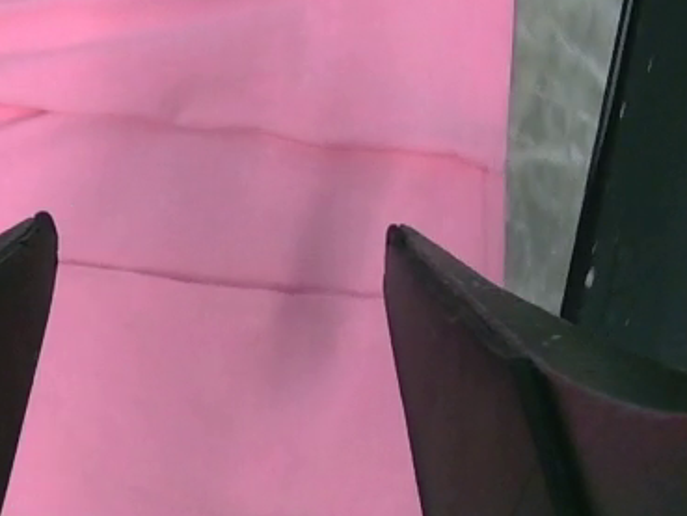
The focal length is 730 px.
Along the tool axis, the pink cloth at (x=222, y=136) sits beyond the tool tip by 14.6 centimeters.
